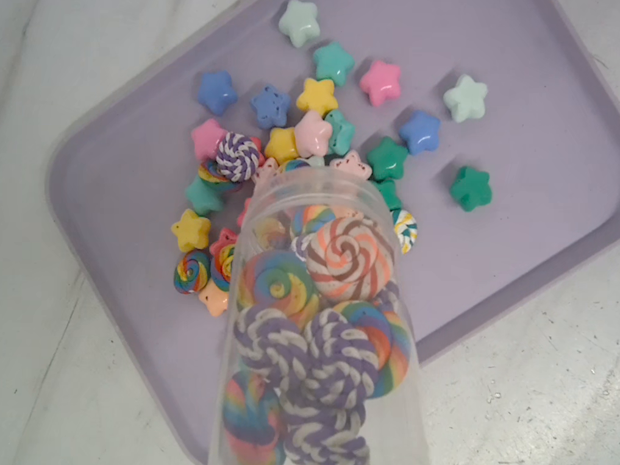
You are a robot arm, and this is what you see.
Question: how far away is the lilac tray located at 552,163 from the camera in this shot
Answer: 9.3 inches

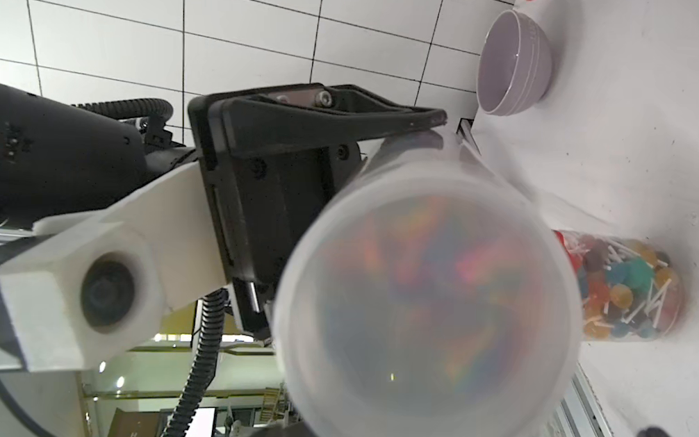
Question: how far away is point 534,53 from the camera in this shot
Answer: 18.6 inches

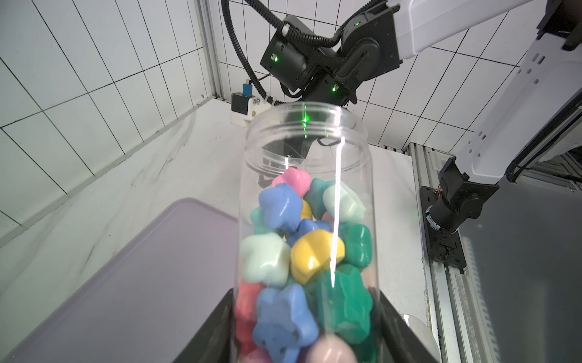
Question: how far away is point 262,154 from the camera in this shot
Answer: 3.1 inches

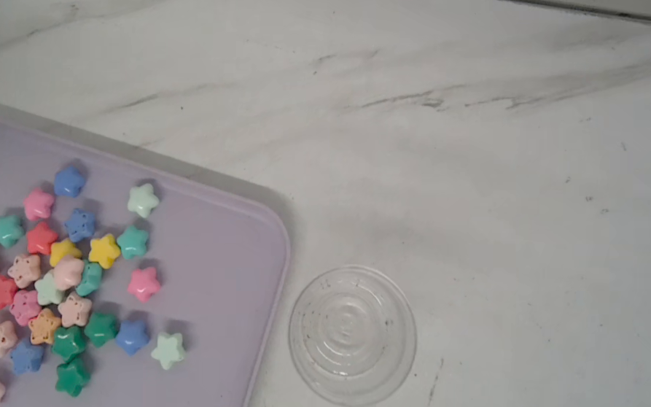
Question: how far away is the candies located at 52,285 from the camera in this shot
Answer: 13.6 inches

